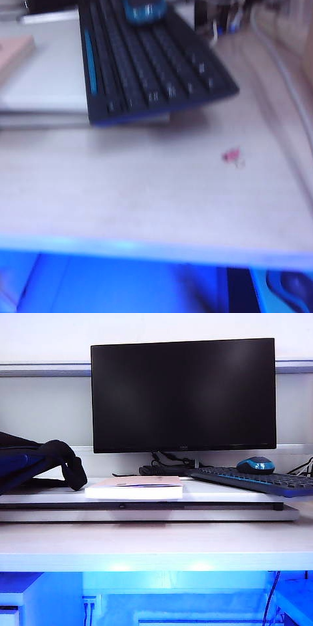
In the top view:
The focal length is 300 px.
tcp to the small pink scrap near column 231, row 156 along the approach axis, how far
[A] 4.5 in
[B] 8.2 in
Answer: B
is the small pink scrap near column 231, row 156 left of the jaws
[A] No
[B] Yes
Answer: A
